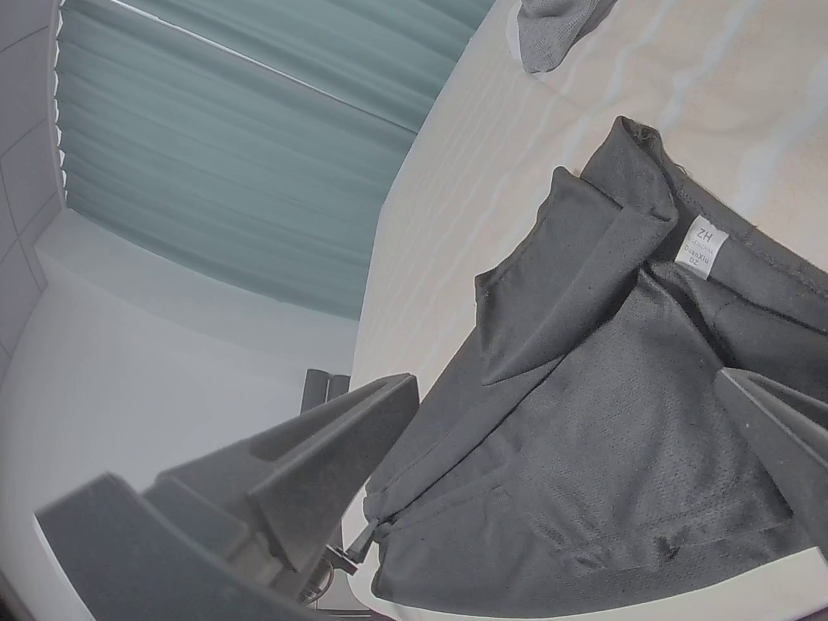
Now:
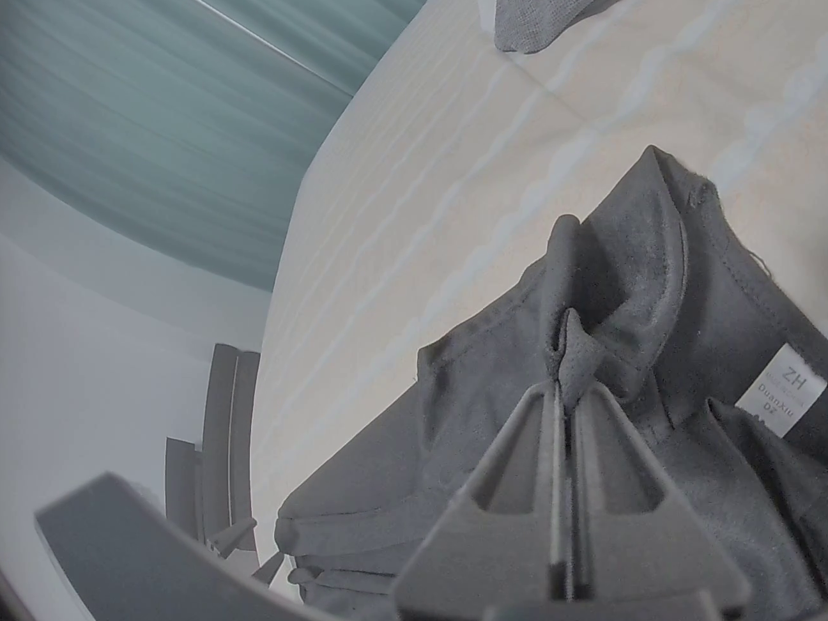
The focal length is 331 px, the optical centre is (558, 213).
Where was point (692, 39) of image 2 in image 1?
[648, 36]
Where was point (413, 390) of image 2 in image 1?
[479, 325]
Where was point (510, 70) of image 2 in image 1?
[536, 86]
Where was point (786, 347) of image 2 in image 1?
[699, 217]
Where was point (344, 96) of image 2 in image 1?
[408, 133]
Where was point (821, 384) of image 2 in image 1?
[723, 236]
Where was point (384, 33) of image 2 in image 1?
[436, 74]
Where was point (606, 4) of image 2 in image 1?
[596, 22]
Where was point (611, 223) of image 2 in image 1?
[595, 169]
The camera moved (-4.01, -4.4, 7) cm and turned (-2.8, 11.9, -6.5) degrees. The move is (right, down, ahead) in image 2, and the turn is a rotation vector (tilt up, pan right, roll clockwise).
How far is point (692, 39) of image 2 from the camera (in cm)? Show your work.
Match in image 1: (648, 36)
Lens distortion: too large to triangulate
Depth by eye: about 17.1 cm
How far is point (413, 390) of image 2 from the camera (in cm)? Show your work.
Match in image 1: (479, 325)
Lens distortion: too large to triangulate
Depth by eye: about 19.2 cm
